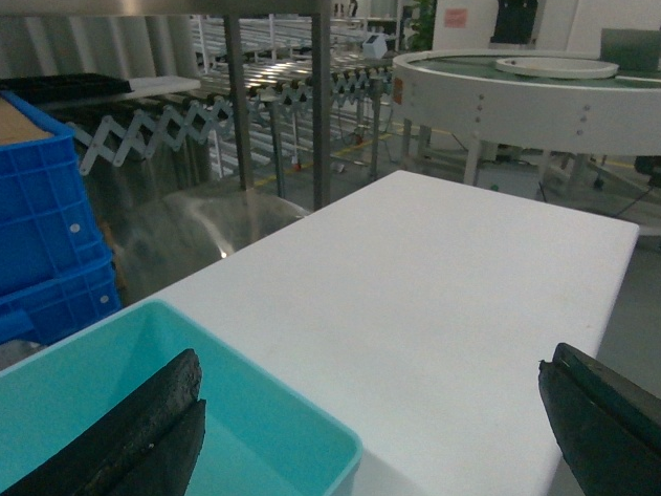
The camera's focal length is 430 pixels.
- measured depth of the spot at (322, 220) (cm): 77
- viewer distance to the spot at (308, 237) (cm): 71
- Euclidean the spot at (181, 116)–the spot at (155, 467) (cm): 170
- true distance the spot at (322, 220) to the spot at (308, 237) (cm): 7
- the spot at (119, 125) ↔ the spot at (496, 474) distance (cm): 151
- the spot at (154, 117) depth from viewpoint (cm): 153
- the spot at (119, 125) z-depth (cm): 144
